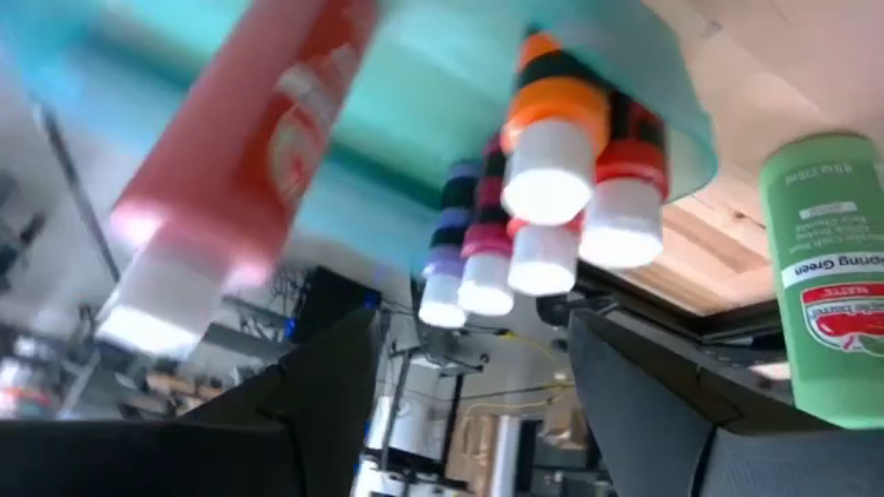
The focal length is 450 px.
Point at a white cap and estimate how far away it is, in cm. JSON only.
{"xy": [547, 187], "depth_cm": 14.1}
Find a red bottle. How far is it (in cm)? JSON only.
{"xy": [207, 206], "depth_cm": 12.9}
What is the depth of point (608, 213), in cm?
15.6
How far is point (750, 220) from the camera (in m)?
0.278
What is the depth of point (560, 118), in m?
0.142
